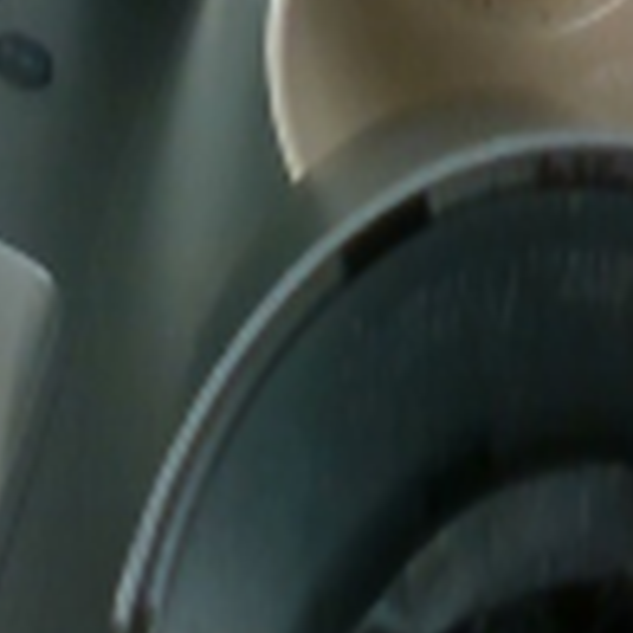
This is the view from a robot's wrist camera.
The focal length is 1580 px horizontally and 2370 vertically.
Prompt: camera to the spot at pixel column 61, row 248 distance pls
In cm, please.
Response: 33.9 centimetres

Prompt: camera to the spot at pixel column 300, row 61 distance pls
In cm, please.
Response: 33.9 centimetres

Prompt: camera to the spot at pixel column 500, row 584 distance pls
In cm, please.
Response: 16.3 centimetres

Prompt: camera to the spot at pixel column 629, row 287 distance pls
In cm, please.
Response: 16.9 centimetres

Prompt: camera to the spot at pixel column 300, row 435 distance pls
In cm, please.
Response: 16.8 centimetres

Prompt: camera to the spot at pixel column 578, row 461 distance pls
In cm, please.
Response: 16.4 centimetres

